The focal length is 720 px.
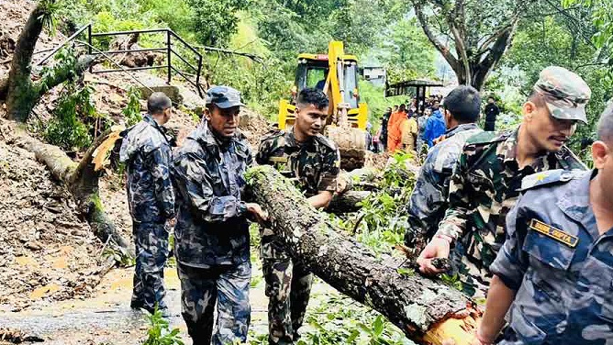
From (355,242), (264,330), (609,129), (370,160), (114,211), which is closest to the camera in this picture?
(609,129)

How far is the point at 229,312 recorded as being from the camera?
436 cm

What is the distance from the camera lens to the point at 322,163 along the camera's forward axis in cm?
482

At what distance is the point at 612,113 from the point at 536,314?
0.68 meters

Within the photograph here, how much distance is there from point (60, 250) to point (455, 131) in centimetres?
538

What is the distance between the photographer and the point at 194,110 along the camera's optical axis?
13.8 m

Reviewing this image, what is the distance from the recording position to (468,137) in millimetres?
3647

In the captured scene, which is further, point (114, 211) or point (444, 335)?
point (114, 211)

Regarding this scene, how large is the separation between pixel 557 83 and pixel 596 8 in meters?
6.31

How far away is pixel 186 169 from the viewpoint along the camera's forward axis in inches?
172

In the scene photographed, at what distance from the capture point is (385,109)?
32165mm

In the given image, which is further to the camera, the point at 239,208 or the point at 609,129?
the point at 239,208

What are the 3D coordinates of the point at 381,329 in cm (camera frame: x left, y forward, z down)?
(-37, 377, 81)

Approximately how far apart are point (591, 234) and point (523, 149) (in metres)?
1.02

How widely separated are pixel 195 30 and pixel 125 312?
1892 cm

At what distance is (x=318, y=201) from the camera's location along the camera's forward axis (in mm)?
4595

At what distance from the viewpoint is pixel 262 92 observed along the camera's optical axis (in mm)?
23675

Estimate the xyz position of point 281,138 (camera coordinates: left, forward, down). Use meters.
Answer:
(0.18, 4.87, -0.23)

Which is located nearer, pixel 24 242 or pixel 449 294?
pixel 449 294

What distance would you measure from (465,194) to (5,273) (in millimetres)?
5396

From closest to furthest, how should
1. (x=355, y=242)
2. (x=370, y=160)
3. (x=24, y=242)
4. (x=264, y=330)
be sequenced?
1. (x=355, y=242)
2. (x=264, y=330)
3. (x=24, y=242)
4. (x=370, y=160)

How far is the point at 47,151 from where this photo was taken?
31.0 feet

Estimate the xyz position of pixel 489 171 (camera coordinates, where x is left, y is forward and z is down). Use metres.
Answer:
(-0.83, 3.43, -0.01)
